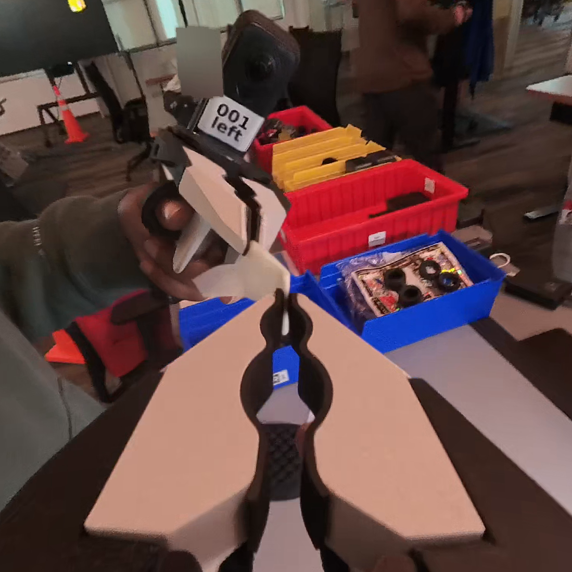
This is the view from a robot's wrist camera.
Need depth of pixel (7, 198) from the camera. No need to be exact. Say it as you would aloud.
One hundred thirty-one centimetres.
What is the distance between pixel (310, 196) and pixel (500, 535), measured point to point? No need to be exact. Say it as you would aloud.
One hundred eleven centimetres.
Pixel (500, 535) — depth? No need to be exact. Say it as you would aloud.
Six centimetres.
